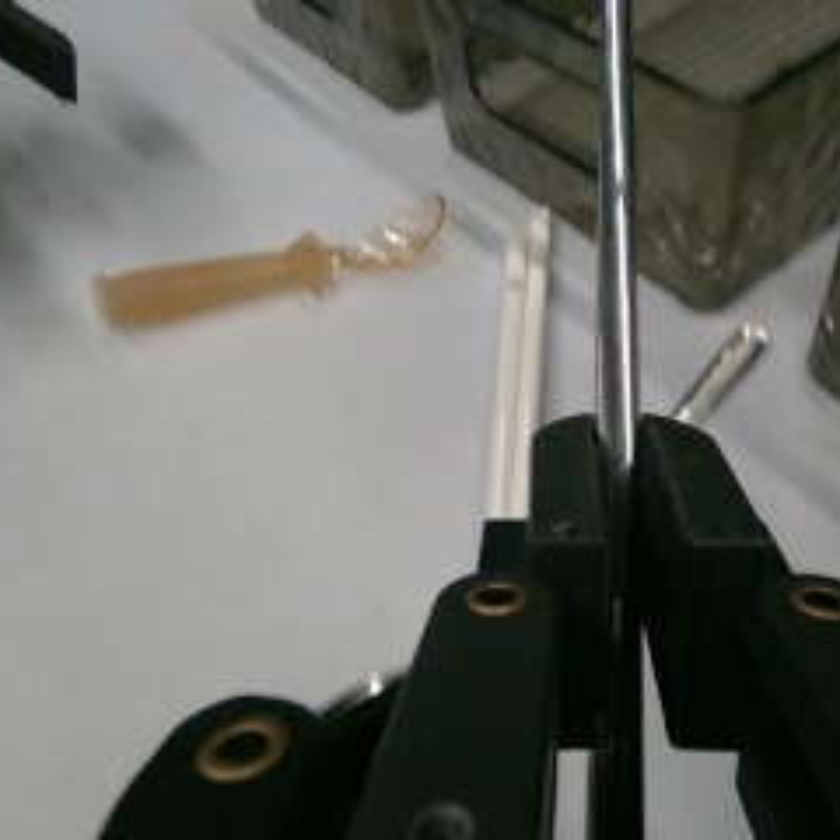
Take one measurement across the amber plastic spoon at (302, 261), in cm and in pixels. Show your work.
True size: about 12.6 cm
Endpoints: (98, 312), (441, 227)
Size in pixels = sqrt((441 - 98)^2 + (312 - 227)^2) = 353 px
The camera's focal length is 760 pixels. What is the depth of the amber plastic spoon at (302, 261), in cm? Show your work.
Distance from the camera = focal length * true size / size in pixels = 760 * 12.6 / 353 = 27.1 cm
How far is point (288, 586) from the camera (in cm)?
20.8
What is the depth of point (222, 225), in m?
0.309
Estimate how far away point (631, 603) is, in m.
0.086
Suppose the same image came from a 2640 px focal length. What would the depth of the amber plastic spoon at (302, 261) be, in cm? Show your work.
Distance from the camera = focal length * true size / size in pixels = 2640 * 12.6 / 353 = 94.2 cm
